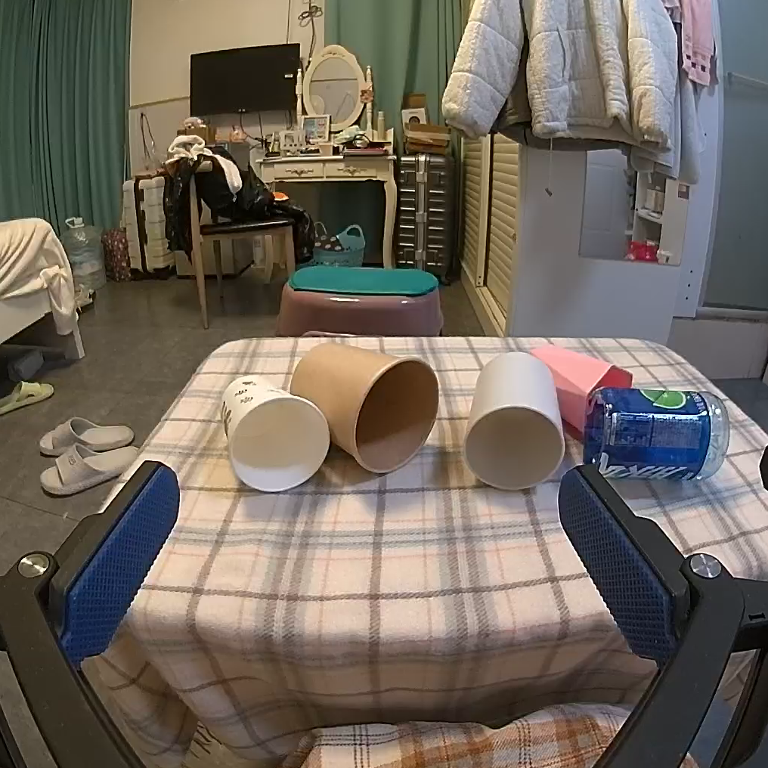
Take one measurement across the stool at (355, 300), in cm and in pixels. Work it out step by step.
Physical size ~ 31.5 cm
Edge pixels: (281, 300), (439, 300)
Size in the image = 439 - 281 = 158 px
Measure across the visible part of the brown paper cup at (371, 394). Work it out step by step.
Physical size ~ 11.4 cm
Edge pixels: (317, 346), (424, 442)
Size in the image = sqrt((424 - 317)**2 + (442 - 346)**2) = 144 px
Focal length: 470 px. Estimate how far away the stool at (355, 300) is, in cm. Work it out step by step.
Distance = focal length * physical size / size in the image = 470 * 31.5 / 158 = 93.7 cm
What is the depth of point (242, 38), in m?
2.47
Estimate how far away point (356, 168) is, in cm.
234.9
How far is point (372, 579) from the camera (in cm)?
24.2
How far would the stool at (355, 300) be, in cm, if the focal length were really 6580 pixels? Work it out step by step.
Distance = focal length * physical size / size in the image = 6580 * 31.5 / 158 = 1311.8 cm
